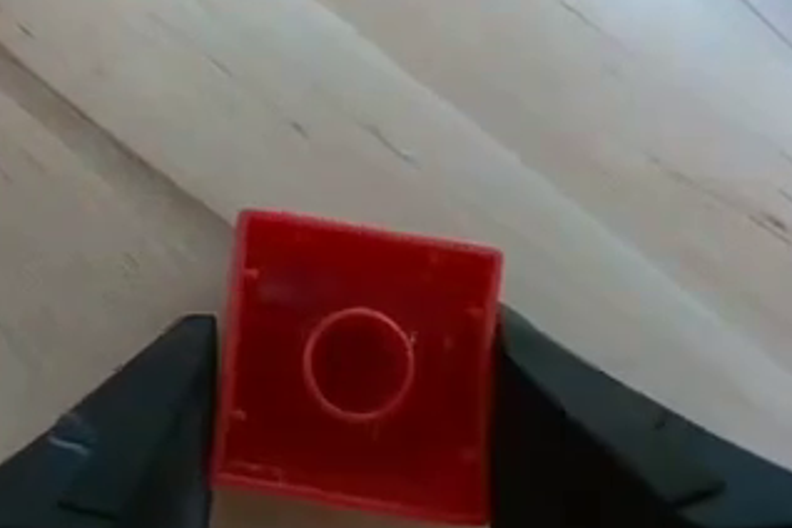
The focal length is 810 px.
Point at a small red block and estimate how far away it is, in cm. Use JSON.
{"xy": [362, 307], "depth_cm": 10.1}
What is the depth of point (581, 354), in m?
0.12
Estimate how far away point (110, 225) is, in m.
0.12
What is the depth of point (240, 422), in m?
0.10
